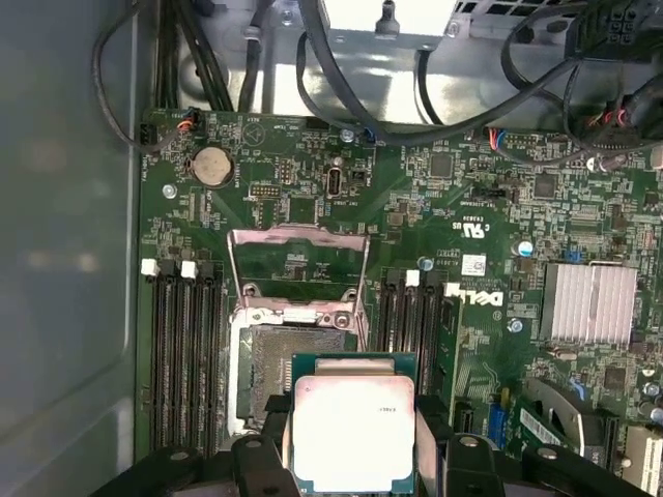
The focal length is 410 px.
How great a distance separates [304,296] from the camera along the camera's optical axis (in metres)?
0.23

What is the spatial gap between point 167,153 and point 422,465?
194 mm

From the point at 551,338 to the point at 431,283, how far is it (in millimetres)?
75

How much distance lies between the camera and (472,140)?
0.736ft

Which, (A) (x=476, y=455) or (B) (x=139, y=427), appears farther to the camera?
(B) (x=139, y=427)

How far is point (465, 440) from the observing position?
10.7 centimetres

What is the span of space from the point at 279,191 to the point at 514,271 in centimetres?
13.9

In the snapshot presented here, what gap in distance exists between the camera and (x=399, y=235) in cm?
22.8

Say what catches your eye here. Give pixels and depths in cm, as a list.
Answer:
- bare socket (282, 374): 23.0 cm
- cpu (354, 429): 14.0 cm

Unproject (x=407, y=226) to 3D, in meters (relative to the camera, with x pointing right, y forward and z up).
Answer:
(0.042, 0.228, 0.015)

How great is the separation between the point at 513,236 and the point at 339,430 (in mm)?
150

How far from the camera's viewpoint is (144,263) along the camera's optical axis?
20.9cm

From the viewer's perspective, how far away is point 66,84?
16.2 cm

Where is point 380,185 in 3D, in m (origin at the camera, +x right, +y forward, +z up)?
(0.027, 0.226, 0.037)

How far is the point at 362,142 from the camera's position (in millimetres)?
223

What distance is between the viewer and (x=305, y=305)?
0.718ft

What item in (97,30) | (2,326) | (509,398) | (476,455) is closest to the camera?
(476,455)

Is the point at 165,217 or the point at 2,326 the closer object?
the point at 2,326
